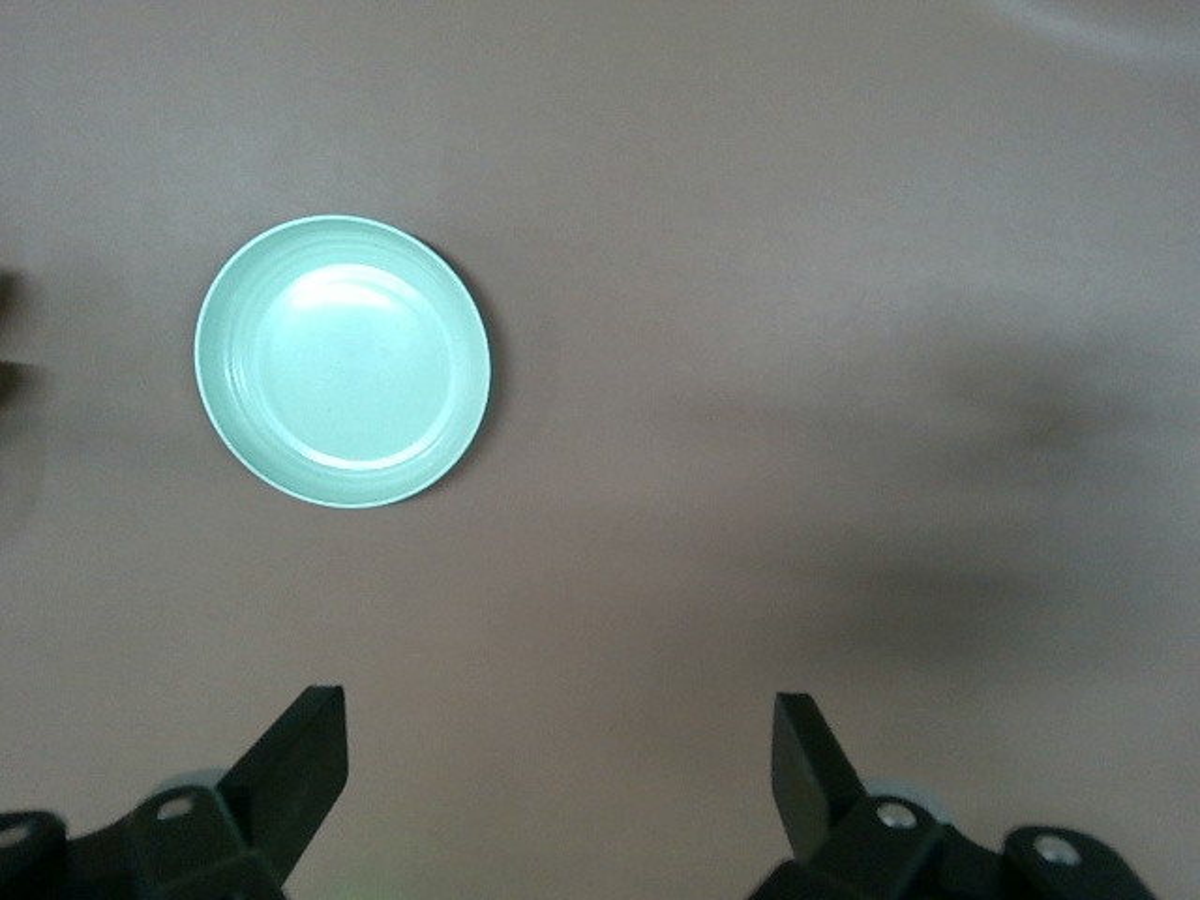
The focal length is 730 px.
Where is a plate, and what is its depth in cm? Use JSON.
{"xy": [344, 364], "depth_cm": 51.3}
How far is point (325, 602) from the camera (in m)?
0.554
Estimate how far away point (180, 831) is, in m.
0.099
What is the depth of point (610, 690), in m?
0.583
